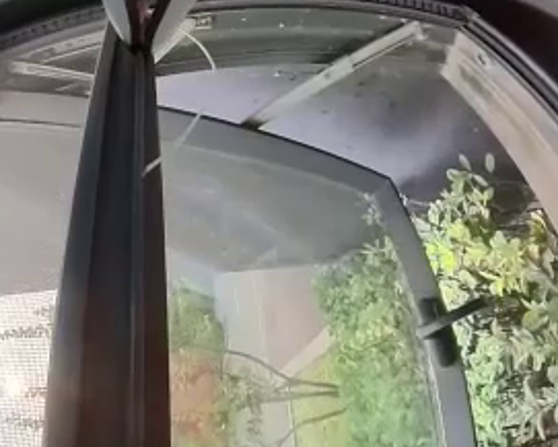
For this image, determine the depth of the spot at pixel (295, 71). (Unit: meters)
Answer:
Close to 0.51 meters.
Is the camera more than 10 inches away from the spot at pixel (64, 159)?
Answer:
yes
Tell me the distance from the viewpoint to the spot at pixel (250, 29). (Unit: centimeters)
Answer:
43 centimeters or so.
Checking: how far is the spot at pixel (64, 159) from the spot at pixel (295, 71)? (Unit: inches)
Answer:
About 15 inches.
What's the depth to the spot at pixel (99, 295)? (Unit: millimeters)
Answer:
I'd say 103 millimeters.
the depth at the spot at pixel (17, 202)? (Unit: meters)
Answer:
0.29 meters.
